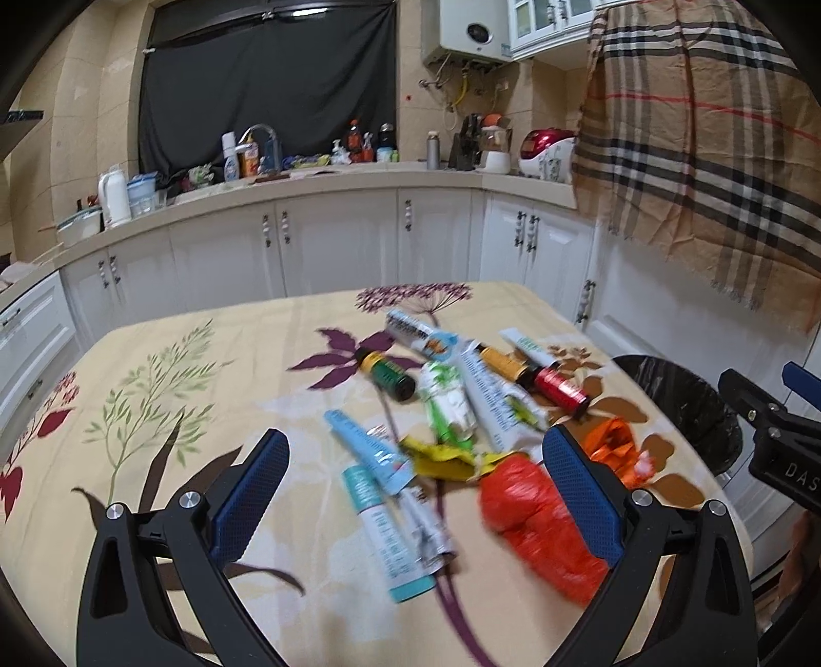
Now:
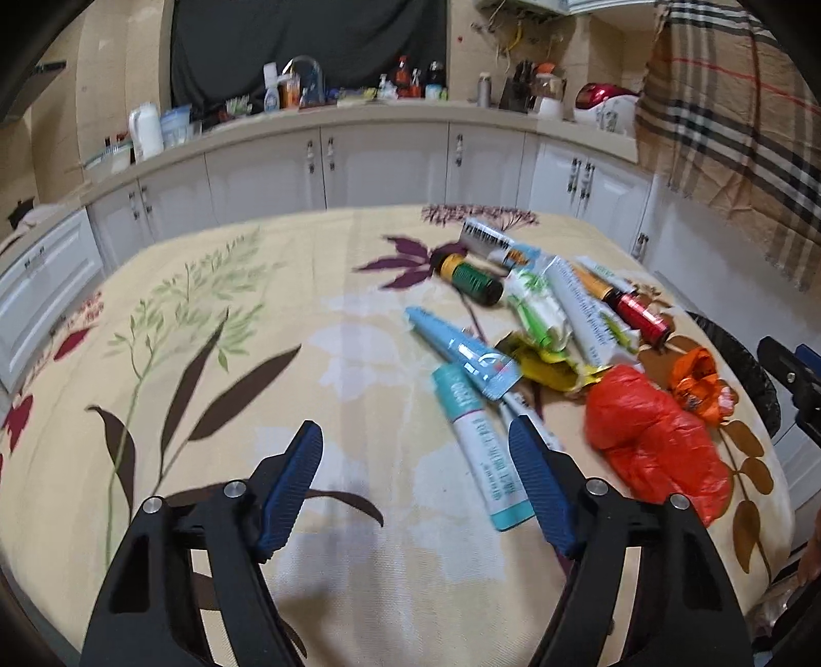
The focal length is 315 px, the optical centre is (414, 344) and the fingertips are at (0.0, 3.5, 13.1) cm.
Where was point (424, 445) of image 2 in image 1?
[336, 532]
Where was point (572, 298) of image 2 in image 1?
[477, 388]
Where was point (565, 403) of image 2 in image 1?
[466, 490]
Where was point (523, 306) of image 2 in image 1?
[431, 401]
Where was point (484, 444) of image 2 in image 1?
[381, 533]
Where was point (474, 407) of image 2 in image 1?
[374, 502]
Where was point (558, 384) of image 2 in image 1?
[456, 474]
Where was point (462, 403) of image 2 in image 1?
[364, 499]
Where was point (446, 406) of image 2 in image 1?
[355, 500]
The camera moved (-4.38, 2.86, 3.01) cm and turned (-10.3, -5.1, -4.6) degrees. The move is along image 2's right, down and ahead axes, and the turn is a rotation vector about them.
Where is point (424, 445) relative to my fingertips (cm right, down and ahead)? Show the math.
In image 1: (336, 532)
Lens distortion: too large to triangulate
Estimated depth: about 15.0 cm
Right of the camera: about 0.5 cm
Down from the camera: about 5.0 cm
Offset = (right, down, depth) - fingertips = (0.5, 5.0, 15.0) - (0.0, 3.5, 13.1) = (0.5, 1.5, 1.9) cm
Is that point where the fingertips would close? no
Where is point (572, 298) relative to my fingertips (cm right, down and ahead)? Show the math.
In image 1: (477, 388)
Lens distortion: too large to triangulate
Estimated depth: about 20.0 cm
Right of the camera: about 11.1 cm
Down from the camera: about -3.2 cm
Offset = (right, down, depth) - fingertips = (11.1, -3.2, 20.0) - (0.0, 3.5, 13.1) = (11.1, -6.7, 6.9) cm
Is that point where the fingertips would close? no
